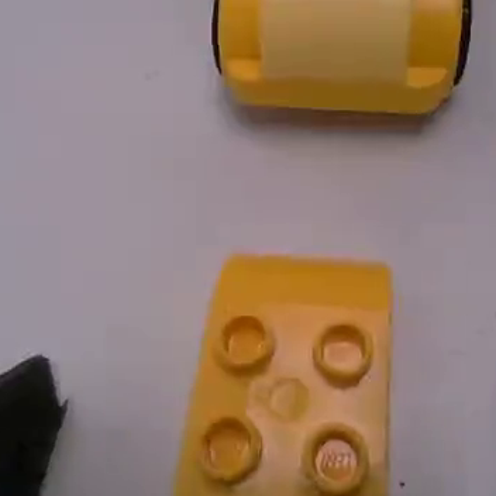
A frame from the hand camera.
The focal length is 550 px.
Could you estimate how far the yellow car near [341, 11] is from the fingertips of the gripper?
Around 7.5 cm, I'd say.
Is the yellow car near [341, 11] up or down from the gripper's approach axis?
Move the gripper up.
